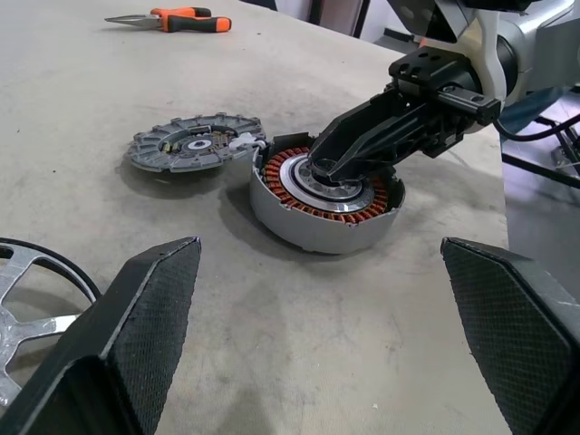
The camera sees the spot at (480, 201) at a depth of 0.279m.
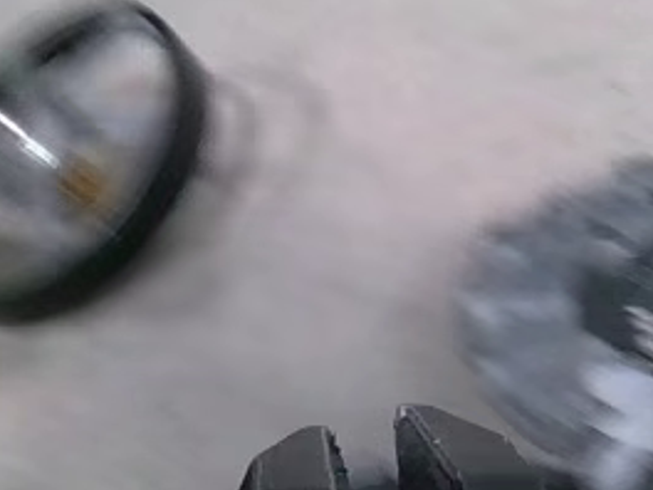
The camera sees the spot at (537, 169) at a depth of 0.206m.
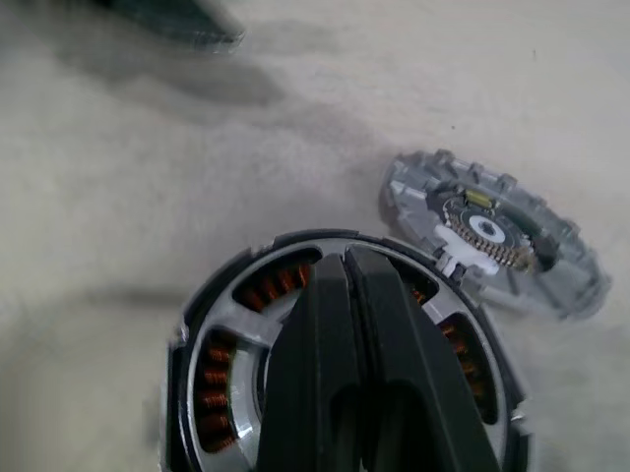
The camera sees the spot at (106, 71) at a depth of 0.209m.
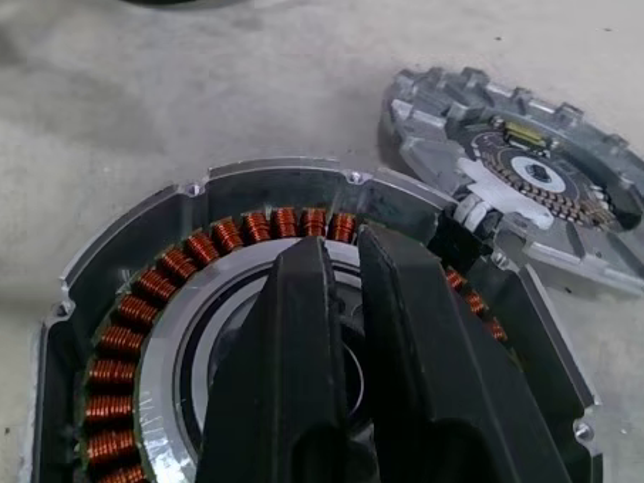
The camera sees the spot at (536, 183) at a depth of 0.151m.
